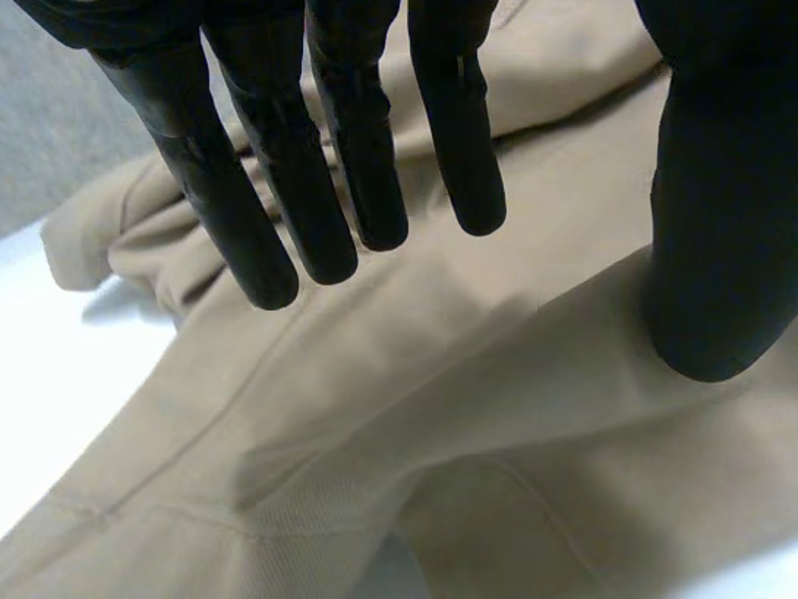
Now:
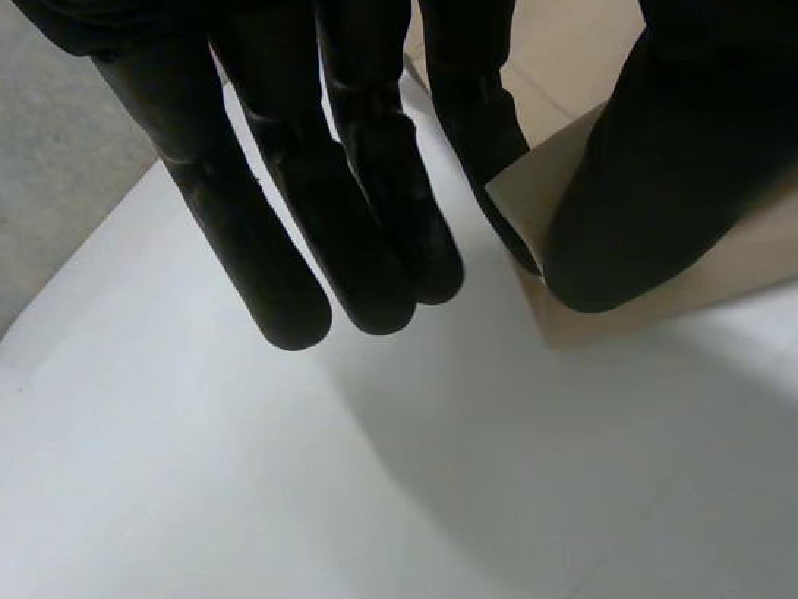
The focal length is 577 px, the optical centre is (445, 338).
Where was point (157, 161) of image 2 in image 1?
[70, 204]
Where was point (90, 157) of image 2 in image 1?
[14, 186]
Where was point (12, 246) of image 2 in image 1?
out of view
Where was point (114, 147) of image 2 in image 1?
[38, 184]
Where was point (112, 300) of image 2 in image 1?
out of view
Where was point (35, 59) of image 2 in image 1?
out of view
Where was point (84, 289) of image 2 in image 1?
out of view
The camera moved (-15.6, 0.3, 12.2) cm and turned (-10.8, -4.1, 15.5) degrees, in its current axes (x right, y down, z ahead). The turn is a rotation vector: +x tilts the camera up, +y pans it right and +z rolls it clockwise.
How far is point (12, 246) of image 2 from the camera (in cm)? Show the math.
Match in image 1: out of view, so can't triangulate
Depth ≈ 50.1 cm
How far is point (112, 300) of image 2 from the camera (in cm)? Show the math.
Match in image 1: out of view, so can't triangulate
Depth ≈ 41.7 cm
